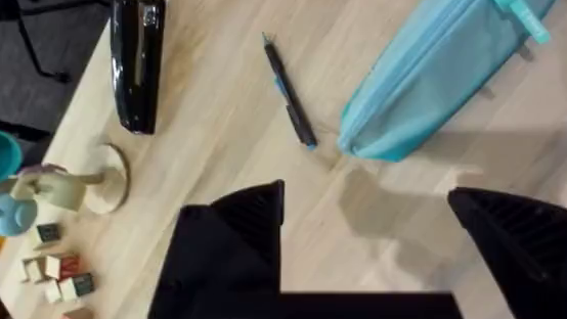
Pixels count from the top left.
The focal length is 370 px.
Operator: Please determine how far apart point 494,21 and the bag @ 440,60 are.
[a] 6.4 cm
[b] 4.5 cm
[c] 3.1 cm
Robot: b
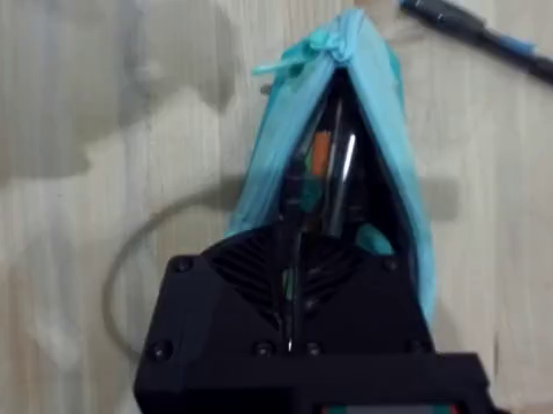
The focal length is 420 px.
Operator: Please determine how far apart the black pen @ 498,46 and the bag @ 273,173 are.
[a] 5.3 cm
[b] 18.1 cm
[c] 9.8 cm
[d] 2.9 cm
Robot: b
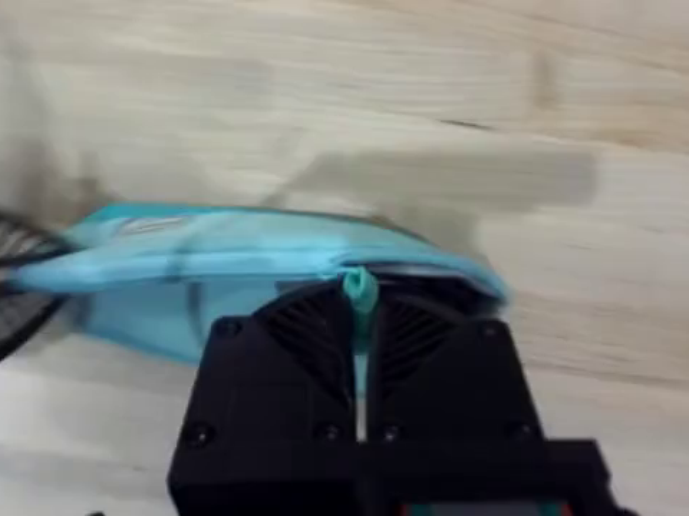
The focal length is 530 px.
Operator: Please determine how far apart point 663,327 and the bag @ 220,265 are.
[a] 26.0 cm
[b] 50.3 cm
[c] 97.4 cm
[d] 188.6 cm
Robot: a
